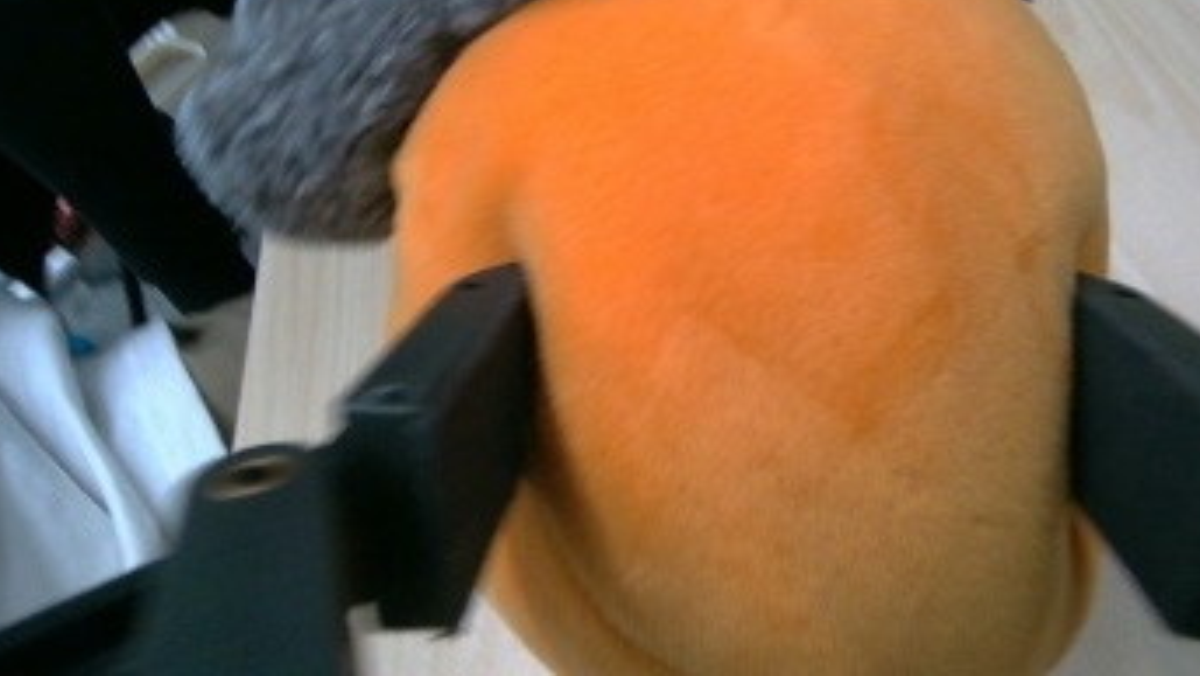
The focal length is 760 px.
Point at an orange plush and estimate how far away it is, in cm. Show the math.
Pixel: (757, 138)
Edge pixels: (400, 283), (1072, 283)
Span in the image = 1072 - 400 = 672 px
Actual span: about 8.0 cm
Distance from the camera = focal length * actual span / span in the image = 760 * 8.0 / 672 = 9.0 cm
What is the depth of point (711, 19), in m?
0.097
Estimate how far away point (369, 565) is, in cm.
6.7
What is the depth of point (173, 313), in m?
0.558
